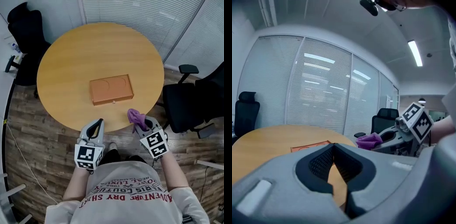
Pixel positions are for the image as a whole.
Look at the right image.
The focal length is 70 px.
How far is the spot at (367, 125) from me, looking through this camera? Round it. Say it as you would aloud.
one hundred eighty-one centimetres
what is the distance from camera to the spot at (313, 59) minus the distance to the spot at (277, 134)
Round it. Say it as you would aloud.
fifty-one centimetres
Which is the far one, the spot at (311, 99) or the spot at (341, 115)?
the spot at (341, 115)
Compute the depth of the spot at (353, 80) in camera coordinates. Round it. Say it as you would aloud.
one hundred forty-two centimetres
Say the depth of the spot at (303, 64). Round it. Say it as you would aloud.
eighty-seven centimetres
Find the distance between the spot at (313, 59) and the spot at (341, 115). Round it. Say it as you would aloud.
one hundred twenty-two centimetres
